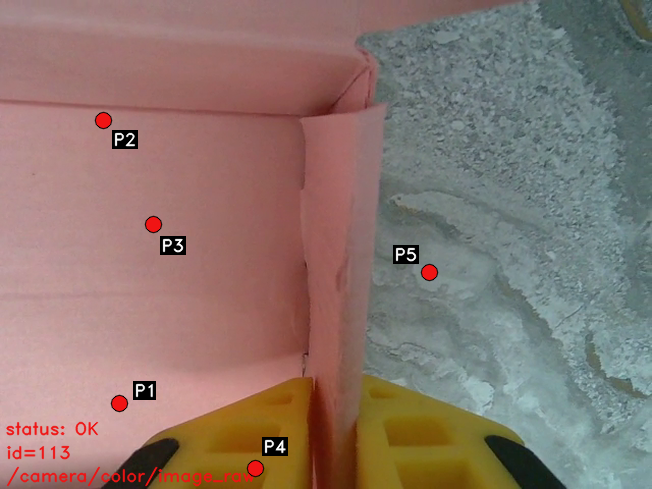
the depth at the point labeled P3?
~9.1 cm.
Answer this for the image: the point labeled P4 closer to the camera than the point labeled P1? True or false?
True.
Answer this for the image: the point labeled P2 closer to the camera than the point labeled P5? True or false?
True.
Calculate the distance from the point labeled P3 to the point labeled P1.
~4.8 cm.
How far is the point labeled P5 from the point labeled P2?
~8.7 cm.
